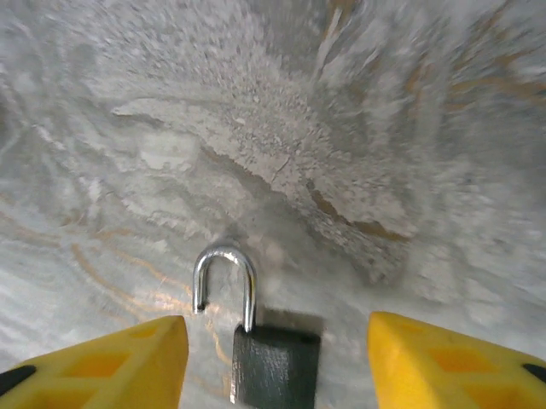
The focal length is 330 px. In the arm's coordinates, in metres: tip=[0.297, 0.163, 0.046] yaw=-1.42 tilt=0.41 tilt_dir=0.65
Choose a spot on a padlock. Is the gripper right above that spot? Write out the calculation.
Padlock: pixel (275, 360)
Spot straight below the gripper: (294, 292)
Error right in the image ~ -0.005 m
Error up in the image ~ -0.022 m
Image right, in the arm's axes = (cos(yaw), sin(yaw)) = (cos(-1.42), sin(-1.42)) = (0.150, -0.989)
Image up, in the arm's axes = (-sin(yaw), cos(yaw)) = (0.989, 0.150)
Move = error right * image right + error up * image up = -0.005 * (0.150, -0.989) + (-0.022) * (0.989, 0.150) = (-0.023, 0.002) m
New position = tip + move = (0.297, 0.163) + (-0.023, 0.002) = (0.274, 0.165) m
Distance to move = sqrt((-0.023)**2 + 0.002**2) = 0.023 m
Lined up (within 0.02 m)? 0.023 >= 0.02, so no
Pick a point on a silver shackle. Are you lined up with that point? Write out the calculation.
Silver shackle: pixel (235, 256)
Spot straight below the gripper: (294, 292)
Error right in the image ~ -0.022 m
Error up in the image ~ 0.013 m
Image right, in the arm's axes = (cos(yaw), sin(yaw)) = (cos(-1.42), sin(-1.42)) = (0.150, -0.989)
Image up, in the arm's axes = (-sin(yaw), cos(yaw)) = (0.989, 0.150)
Move = error right * image right + error up * image up = -0.022 * (0.150, -0.989) + 0.013 * (0.989, 0.150) = (0.010, 0.024) m
New position = tip + move = (0.297, 0.163) + (0.010, 0.024) = (0.307, 0.187) m
Distance to move = sqrt(0.010**2 + 0.024**2) = 0.026 m
Lined up (within 0.02 m)? 0.026 >= 0.02, so no
